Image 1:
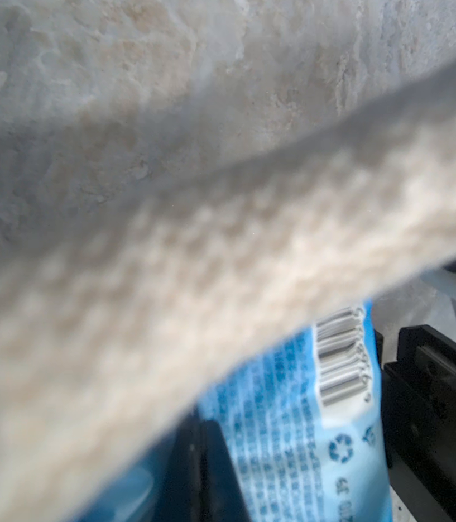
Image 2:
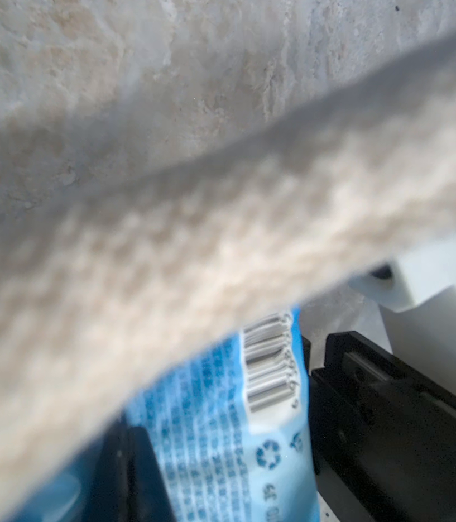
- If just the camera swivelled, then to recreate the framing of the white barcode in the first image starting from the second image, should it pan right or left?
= left
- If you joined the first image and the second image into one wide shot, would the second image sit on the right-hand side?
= yes
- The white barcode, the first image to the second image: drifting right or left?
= left
